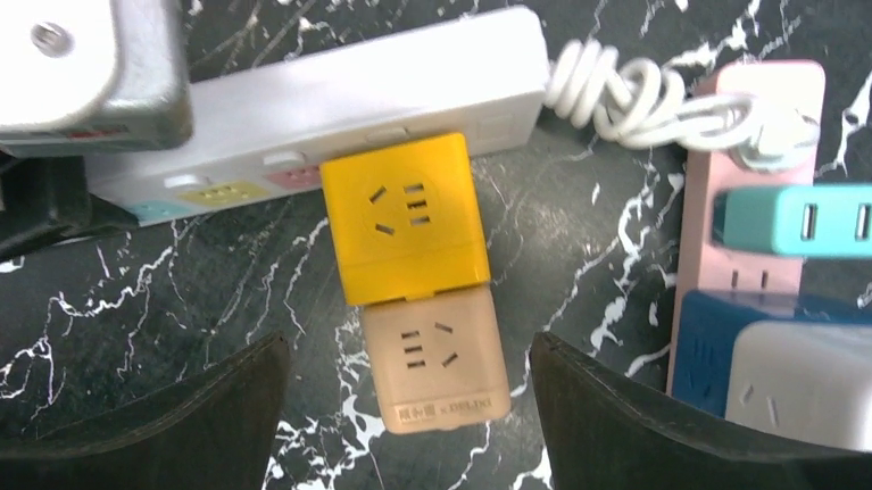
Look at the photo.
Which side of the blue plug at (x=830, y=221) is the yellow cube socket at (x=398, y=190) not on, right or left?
Right.
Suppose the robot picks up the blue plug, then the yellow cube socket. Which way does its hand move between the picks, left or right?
Left.
